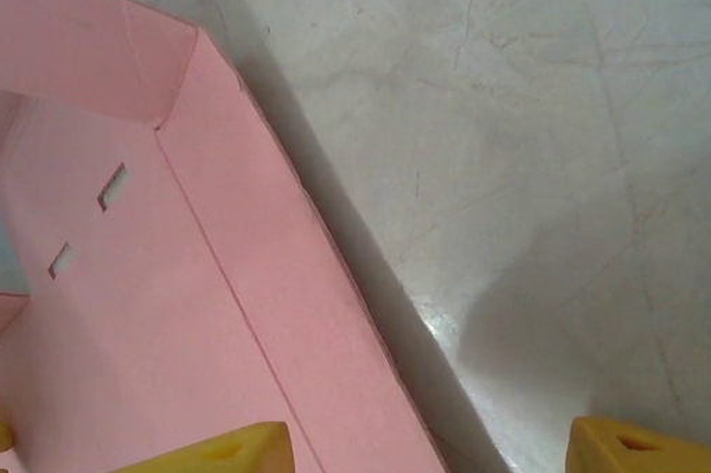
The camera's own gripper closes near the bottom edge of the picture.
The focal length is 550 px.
To be in line with the pink sheet near (189, 327), the fingertips should slide 0.065 metres left.
The pink sheet near (189, 327) appears at a camera distance of 0.151 metres.
